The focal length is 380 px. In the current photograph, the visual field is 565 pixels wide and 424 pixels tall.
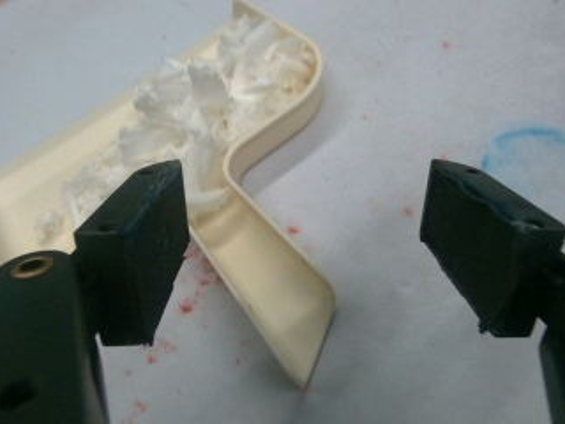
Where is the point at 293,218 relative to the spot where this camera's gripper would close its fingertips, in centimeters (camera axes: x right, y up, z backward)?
(-0.1, -0.7, -5.1)

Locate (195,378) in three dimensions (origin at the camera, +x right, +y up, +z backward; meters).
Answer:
(-0.031, -0.058, -0.134)

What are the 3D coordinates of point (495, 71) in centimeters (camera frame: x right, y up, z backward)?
(10.0, 6.6, -17.8)

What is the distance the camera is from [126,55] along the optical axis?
243mm

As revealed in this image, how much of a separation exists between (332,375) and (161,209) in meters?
0.078

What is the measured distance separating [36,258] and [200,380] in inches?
3.04

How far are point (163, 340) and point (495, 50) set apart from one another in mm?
199

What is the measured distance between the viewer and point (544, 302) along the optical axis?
6.8cm

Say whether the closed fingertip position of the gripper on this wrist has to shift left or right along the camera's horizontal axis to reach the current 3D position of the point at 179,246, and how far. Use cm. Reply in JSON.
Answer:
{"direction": "left", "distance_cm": 3.5}

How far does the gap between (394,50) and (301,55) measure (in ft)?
0.178

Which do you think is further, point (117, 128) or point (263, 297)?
point (117, 128)

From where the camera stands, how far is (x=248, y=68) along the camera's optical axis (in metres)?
0.180

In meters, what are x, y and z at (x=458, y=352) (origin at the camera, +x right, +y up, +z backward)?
(0.056, -0.045, -0.122)

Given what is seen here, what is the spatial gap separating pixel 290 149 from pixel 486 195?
0.360 feet

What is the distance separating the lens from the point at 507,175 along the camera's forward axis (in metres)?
0.150

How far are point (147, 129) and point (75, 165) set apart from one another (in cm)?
5.5

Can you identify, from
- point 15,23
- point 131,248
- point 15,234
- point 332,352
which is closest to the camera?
point 131,248

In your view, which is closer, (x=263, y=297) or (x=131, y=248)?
(x=131, y=248)

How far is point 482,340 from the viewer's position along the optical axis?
0.122 metres

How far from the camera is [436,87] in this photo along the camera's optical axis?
180 mm

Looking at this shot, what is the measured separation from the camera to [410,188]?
156 mm

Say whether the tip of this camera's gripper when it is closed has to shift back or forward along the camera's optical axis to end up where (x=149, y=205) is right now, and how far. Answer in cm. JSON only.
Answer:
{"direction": "back", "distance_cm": 2.0}

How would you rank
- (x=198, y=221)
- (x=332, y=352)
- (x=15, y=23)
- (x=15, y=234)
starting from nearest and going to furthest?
(x=332, y=352) → (x=198, y=221) → (x=15, y=234) → (x=15, y=23)

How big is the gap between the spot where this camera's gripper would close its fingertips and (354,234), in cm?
5.0

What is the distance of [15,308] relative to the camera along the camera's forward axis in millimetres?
65

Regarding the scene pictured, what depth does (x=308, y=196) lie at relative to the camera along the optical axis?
0.534 feet

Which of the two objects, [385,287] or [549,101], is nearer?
[385,287]
